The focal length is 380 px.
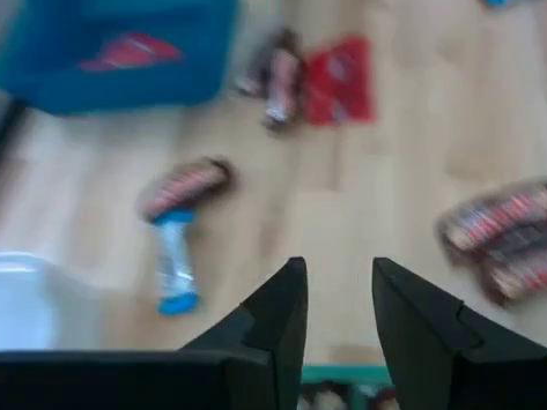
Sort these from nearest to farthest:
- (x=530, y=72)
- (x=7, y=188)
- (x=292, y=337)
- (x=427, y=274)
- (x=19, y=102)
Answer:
1. (x=292, y=337)
2. (x=427, y=274)
3. (x=530, y=72)
4. (x=7, y=188)
5. (x=19, y=102)

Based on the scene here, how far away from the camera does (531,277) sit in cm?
23.4

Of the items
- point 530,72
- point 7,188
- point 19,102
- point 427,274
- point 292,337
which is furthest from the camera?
point 19,102

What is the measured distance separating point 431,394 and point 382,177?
0.272 meters

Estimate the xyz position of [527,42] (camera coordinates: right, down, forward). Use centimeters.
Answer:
(24.3, -15.6, 33.6)

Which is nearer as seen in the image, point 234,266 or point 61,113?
point 234,266

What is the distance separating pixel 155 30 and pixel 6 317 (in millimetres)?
367

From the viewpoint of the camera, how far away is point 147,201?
34.9cm

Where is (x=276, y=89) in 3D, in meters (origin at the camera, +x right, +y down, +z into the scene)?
(0.004, -0.113, 0.367)

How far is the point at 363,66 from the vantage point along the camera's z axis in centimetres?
37.3

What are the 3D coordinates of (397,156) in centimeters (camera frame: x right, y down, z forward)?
(11.1, -4.3, 32.6)

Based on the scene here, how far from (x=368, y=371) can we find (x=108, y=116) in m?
0.390

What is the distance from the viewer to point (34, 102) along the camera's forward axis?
44.7 cm

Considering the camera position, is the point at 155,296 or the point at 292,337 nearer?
the point at 292,337

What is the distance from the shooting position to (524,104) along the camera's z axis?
31.1 cm

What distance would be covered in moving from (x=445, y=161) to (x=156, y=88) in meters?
0.296

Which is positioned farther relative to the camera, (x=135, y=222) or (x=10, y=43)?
(x=10, y=43)

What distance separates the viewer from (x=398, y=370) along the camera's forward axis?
0.270ft

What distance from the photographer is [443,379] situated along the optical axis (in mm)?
60

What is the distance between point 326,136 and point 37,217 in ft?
1.028

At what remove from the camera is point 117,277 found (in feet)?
1.164

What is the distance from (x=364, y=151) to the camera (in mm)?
337

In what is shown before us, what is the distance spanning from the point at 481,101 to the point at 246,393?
361 millimetres
